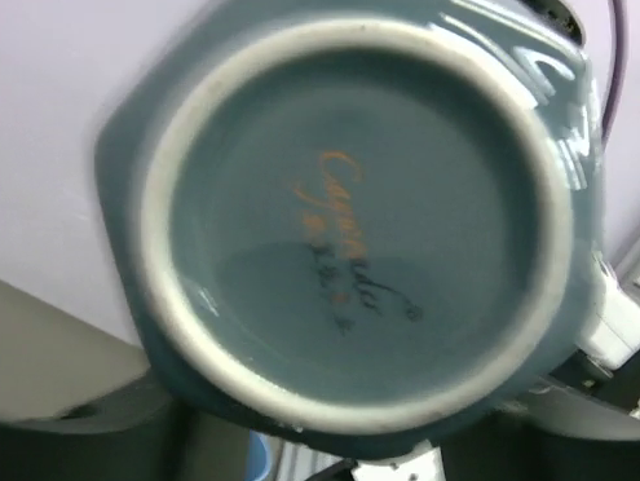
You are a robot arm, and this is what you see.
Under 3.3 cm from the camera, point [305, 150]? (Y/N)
N.
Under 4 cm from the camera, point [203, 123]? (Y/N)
N.
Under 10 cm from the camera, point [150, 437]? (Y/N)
Y.
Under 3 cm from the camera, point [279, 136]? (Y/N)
N.
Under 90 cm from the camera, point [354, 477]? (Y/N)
Y.
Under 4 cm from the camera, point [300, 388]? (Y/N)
N.
